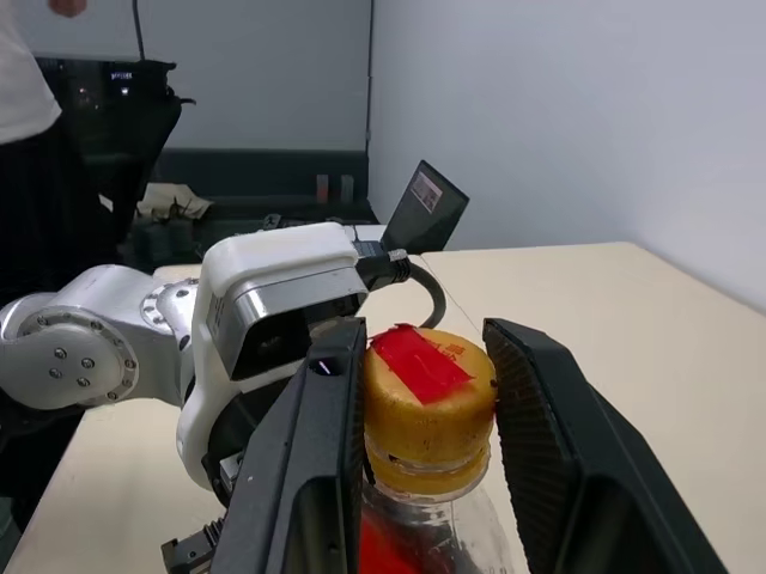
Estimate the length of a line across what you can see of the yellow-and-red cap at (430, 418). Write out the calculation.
Actual size ≈ 3.2 cm
Edges: (430, 330), (430, 494)
Apparent size = 494 − 330 = 164 px
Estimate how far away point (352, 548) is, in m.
0.06
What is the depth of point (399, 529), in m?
0.11
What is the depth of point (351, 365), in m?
0.08
